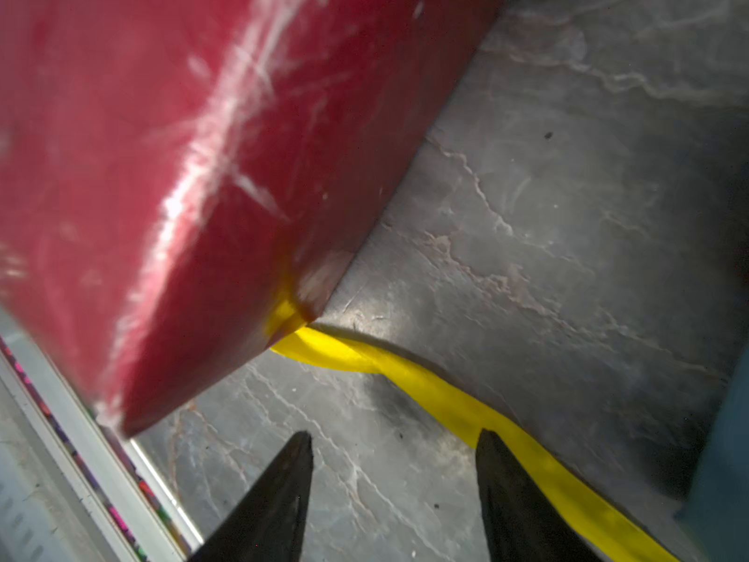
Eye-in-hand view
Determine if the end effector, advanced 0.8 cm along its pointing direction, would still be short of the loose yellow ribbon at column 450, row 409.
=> Yes
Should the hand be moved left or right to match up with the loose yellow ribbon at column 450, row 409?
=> Right
